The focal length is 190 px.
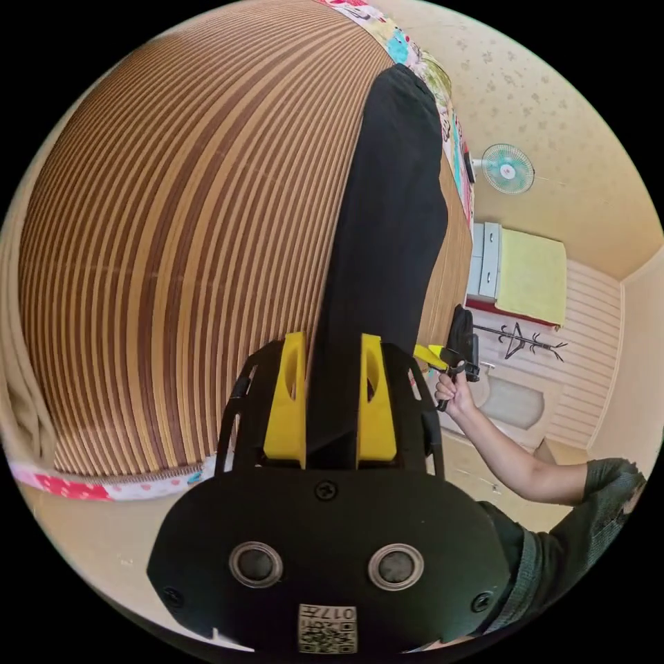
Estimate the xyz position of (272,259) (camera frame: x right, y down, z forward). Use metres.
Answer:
(-0.042, -0.054, 0.123)

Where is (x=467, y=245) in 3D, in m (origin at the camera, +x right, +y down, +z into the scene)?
(0.631, -0.435, 0.727)

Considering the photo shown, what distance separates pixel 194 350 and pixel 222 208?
0.09 meters

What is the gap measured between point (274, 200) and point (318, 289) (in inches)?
3.07

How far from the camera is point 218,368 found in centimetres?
11.2

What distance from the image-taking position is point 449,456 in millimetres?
1035

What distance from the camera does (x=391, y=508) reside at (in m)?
0.04

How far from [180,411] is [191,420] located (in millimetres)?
11

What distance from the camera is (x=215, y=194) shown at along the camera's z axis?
0.08m

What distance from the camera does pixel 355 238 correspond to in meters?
0.17

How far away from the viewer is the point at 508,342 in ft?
4.81

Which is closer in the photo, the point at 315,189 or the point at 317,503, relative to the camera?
the point at 317,503

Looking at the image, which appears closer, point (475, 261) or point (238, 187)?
point (238, 187)

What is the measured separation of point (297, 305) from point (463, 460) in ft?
4.89

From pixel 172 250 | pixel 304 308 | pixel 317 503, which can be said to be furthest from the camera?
pixel 304 308

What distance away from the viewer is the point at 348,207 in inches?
6.25

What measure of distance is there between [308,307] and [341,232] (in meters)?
0.08

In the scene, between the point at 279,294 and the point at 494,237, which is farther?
the point at 494,237

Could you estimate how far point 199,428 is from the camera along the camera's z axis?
0.353ft

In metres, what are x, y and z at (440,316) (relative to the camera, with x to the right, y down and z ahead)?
(0.321, -0.066, 0.536)

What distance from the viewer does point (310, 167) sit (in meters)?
0.12

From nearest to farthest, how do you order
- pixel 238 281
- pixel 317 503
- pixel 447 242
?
pixel 317 503 → pixel 238 281 → pixel 447 242

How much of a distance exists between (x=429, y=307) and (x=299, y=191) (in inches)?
15.99
